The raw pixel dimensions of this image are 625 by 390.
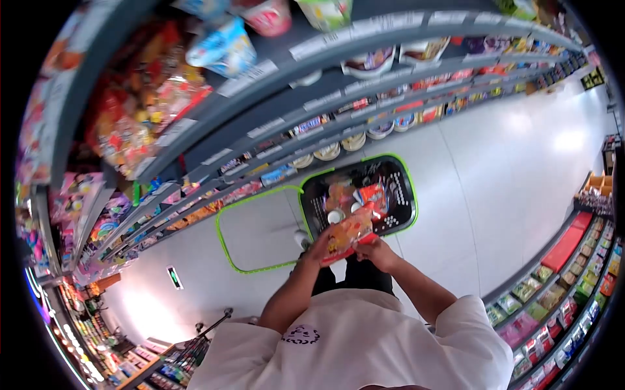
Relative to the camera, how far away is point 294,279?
0.478 metres

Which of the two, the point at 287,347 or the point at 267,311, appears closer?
the point at 287,347

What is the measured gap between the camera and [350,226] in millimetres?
524

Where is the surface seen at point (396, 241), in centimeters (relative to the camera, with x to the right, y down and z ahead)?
(49.0, 32.7, 123.3)

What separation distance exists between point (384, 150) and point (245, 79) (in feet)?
3.401

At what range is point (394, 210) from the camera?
1.040 metres

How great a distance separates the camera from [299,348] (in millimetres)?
229

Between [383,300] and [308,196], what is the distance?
1.950ft

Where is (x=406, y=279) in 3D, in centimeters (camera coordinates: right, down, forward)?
(19.8, 20.4, 40.8)

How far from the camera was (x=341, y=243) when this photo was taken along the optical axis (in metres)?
0.567

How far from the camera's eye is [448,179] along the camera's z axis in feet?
3.832

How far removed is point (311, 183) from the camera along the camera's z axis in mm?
964

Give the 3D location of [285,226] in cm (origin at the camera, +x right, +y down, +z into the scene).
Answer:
(-23.8, 21.9, 127.0)

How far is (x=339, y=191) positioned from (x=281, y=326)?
2.915 feet

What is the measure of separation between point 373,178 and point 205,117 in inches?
36.96

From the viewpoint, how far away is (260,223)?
1172 mm

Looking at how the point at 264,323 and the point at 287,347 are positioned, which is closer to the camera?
the point at 287,347

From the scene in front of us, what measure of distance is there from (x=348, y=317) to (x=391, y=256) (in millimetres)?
179

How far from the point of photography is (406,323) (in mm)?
257

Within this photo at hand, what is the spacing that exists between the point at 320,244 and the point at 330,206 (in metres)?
0.591
